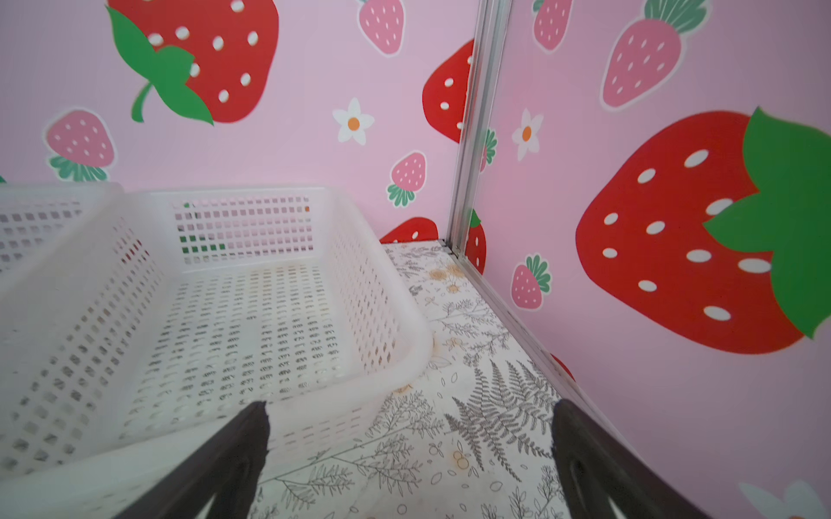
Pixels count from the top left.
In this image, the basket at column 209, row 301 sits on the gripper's left.
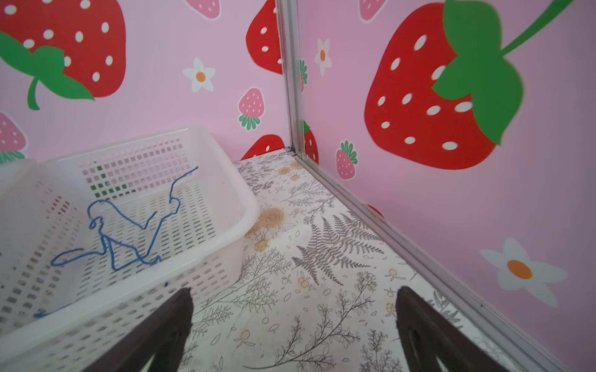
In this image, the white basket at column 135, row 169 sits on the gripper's left.
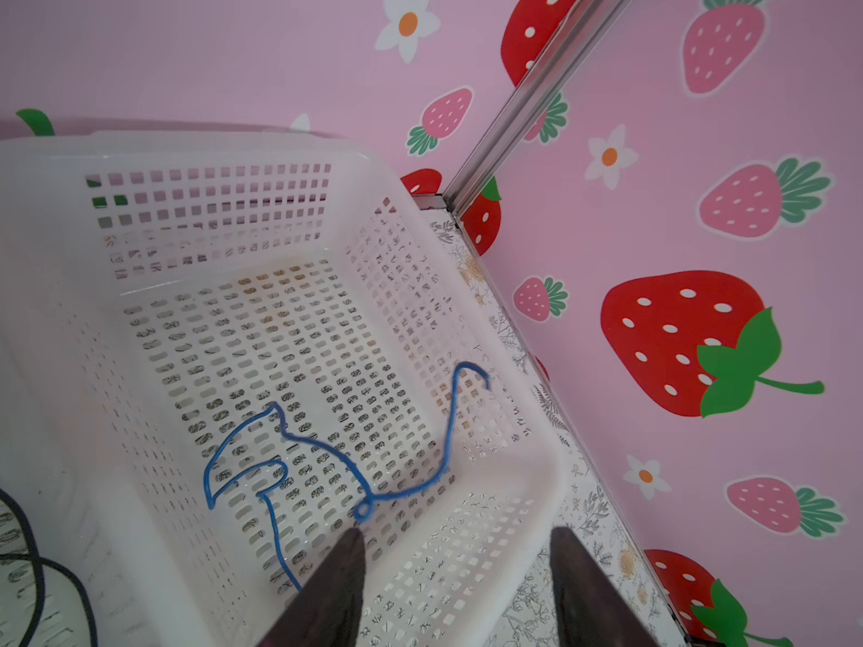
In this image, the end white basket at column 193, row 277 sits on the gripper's left.
